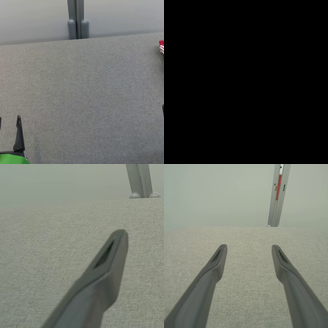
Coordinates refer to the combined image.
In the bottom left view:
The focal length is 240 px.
Which has the lower depth value, the spot at column 36, row 278 or the spot at column 113, row 182?
The spot at column 36, row 278.
Which has the lower depth value, the spot at column 57, row 258 or the spot at column 2, row 316?
The spot at column 2, row 316.
Which has the lower depth value, the spot at column 58, row 202 or the spot at column 6, row 318?
The spot at column 6, row 318.
how far is the spot at column 58, row 202 from the spot at column 36, row 278 in real life
About 627 millimetres.
